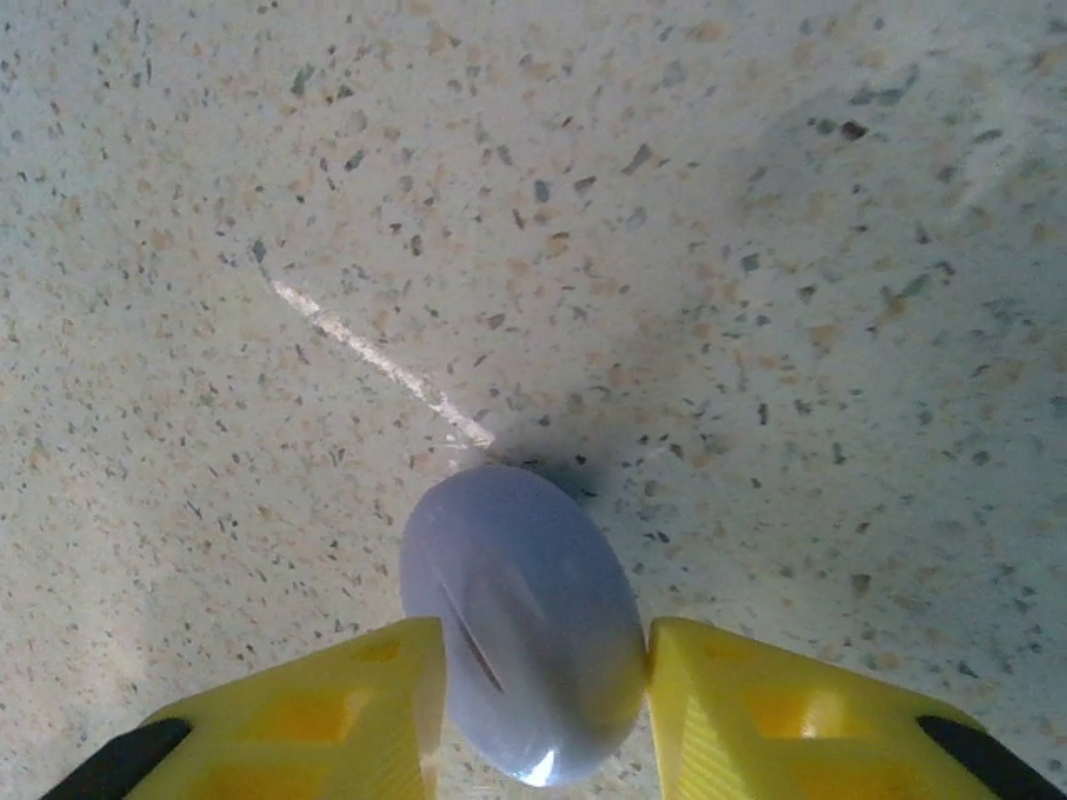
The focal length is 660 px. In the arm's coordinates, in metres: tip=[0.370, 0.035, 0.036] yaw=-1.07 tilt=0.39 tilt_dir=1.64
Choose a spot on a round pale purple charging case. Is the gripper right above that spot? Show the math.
Round pale purple charging case: at (527, 625)
Where the gripper would land: (545, 649)
Error right in the image: about 0.000 m
Error up in the image: about 0.009 m
Image right, in the arm's axes = (cos(yaw), sin(yaw)) = (cos(-1.07), sin(-1.07)) = (0.480, -0.877)
Image up, in the arm's axes = (-sin(yaw), cos(yaw)) = (0.877, 0.480)
Move = error right * image right + error up * image up = 0.000 * (0.480, -0.877) + 0.009 * (0.877, 0.480) = (0.008, 0.004) m
Goal = tip + move = (0.370, 0.035) + (0.008, 0.004) = (0.378, 0.039) m
Distance to move = sqrt(0.008^2 + 0.004^2) = 0.009 m
Lined up (within 0.02 m)? 0.009 < 0.02, so yes
